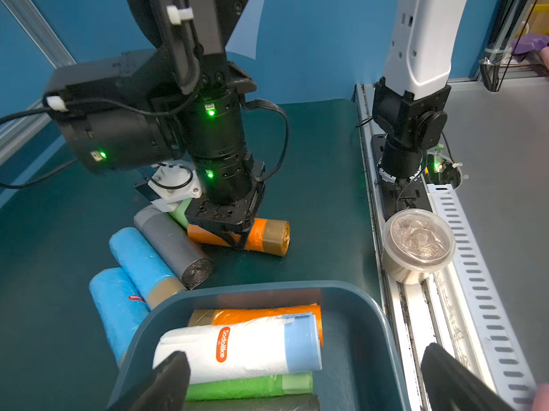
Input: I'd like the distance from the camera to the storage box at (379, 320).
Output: That's 21.1 cm.
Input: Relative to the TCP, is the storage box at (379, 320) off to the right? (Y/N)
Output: Y.
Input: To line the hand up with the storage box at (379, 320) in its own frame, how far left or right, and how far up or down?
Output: The gripper should go 7.2 cm to the right and 8.5 cm down.
